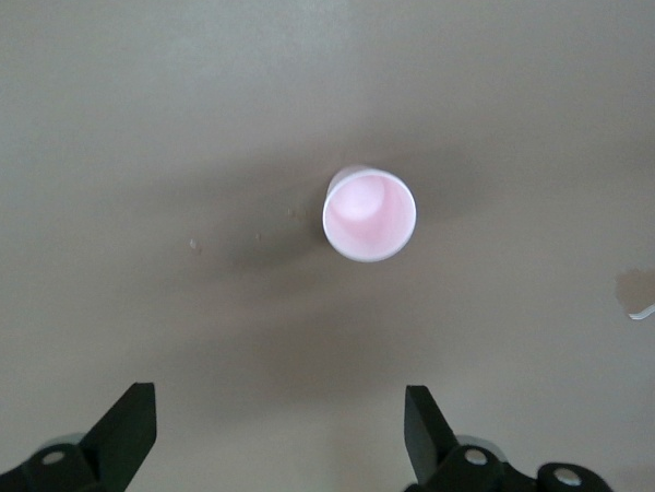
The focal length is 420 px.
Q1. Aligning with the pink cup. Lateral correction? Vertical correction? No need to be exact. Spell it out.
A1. Right by seven centimetres / up by six centimetres

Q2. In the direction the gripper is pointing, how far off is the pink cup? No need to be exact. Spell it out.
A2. Twenty-six centimetres

